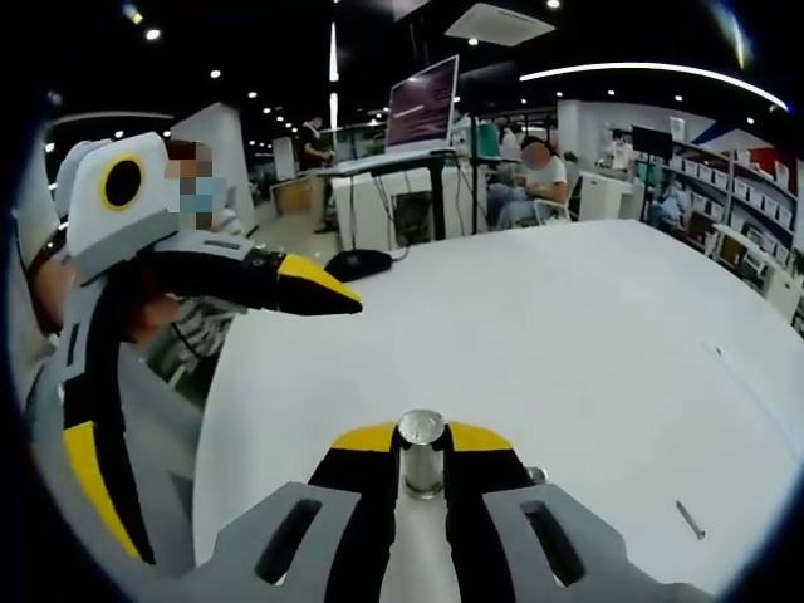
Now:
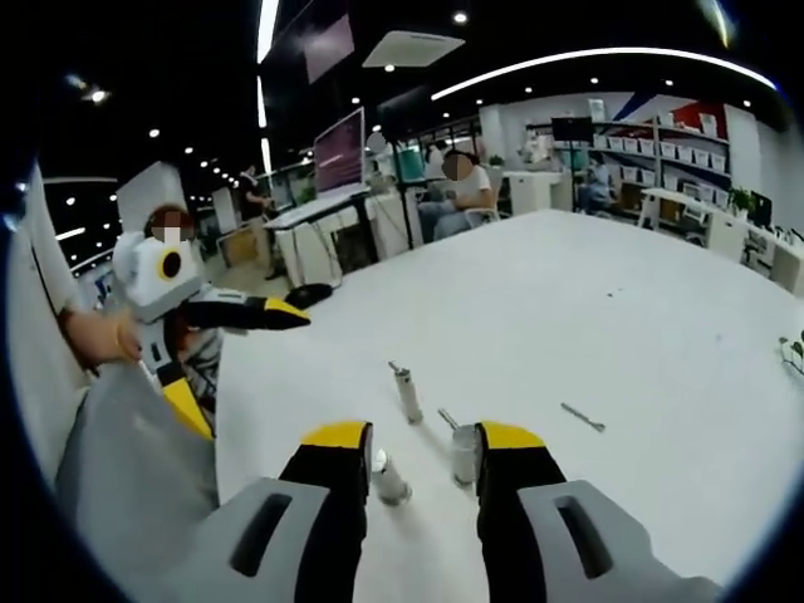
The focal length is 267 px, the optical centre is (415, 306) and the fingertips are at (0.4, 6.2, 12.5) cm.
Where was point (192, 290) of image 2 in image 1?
[162, 232]
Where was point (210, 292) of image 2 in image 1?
[192, 236]
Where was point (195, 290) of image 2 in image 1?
[167, 232]
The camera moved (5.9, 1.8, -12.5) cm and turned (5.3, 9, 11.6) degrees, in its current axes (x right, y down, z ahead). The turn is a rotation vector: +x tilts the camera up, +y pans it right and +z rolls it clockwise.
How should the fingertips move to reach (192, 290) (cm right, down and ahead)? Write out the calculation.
Match in image 1: (162, 232)
Lens distortion: too large to triangulate
Depth ≈ 19.6 cm
Right of the camera ≈ -22.1 cm
Down from the camera ≈ -1.6 cm
From the fingertips = (right, down, depth) - fingertips = (-22.1, -1.6, 19.6) - (0.4, 6.2, 12.5) = (-22.5, -7.8, 7.1) cm
Would the fingertips close on that exact spot? no
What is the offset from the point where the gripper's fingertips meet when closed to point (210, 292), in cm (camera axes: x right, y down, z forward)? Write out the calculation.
Match in image 1: (192, 236)
Lens distortion: large, but it mostly cancels out here
With the camera's turn undone = (192, 236) rotated by (-5.3, -9, -11.6) degrees = (104, 310)
Parallax in x = 104 - 210 = -106 px
Pixels from centre = 104 - 415 = -311 px
Depth = (focal length · move right - pixels from centre · move ahead) / parallax = (267 · 5.9 - (-311) · (-12.5)) / (-106) = (1575.3 - 3887.5) / (-106) = -2312.2 / (-106) = 21.8 cm
Right of the camera ≈ -21.4 cm
Down from the camera ≈ -1.5 cm
From the fingertips = (right, down, depth) - fingertips = (-21.4, -1.5, 21.8) - (0.4, 6.2, 12.5) = (-21.8, -7.7, 9.3) cm
Would the fingertips close on that exact spot? no
